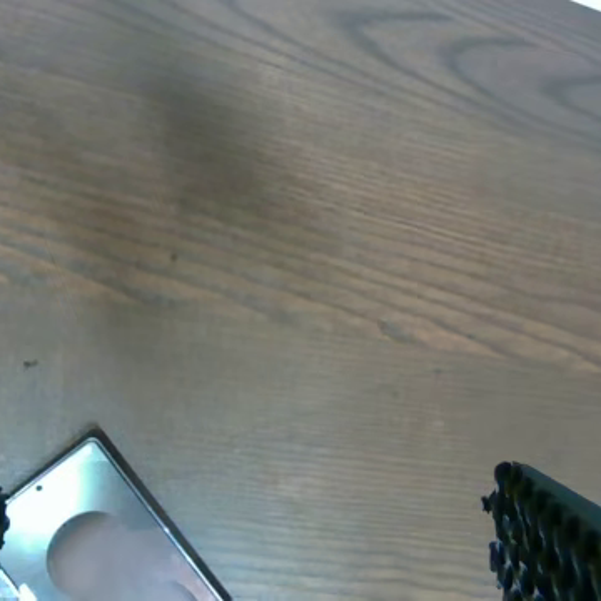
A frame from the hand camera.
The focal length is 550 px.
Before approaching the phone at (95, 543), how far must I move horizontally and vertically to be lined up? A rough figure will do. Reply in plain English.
0.09 meters to the left and 0.18 meters down, then it's aligned.

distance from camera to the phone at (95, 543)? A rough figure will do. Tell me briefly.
Close to 0.30 meters.

